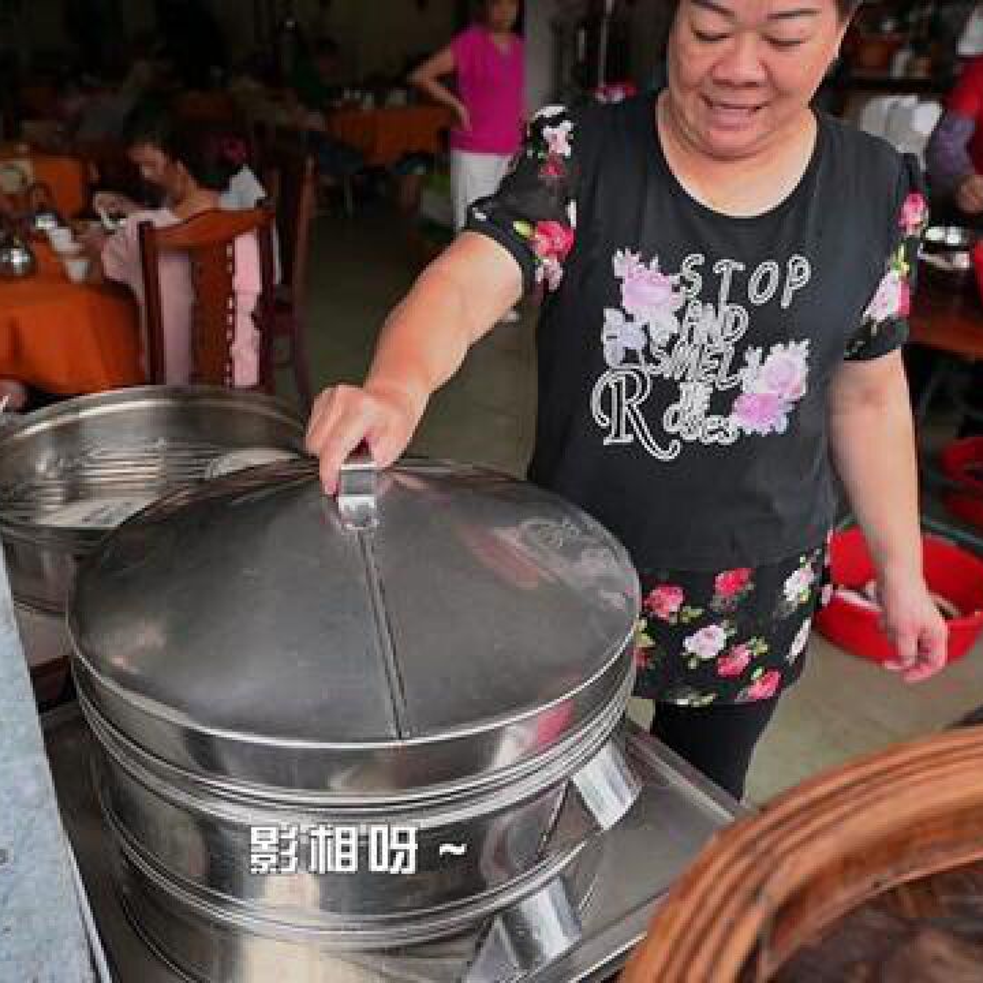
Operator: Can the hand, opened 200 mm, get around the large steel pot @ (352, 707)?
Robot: No
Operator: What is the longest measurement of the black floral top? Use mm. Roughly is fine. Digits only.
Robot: 608
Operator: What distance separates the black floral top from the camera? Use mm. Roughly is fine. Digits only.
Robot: 1194
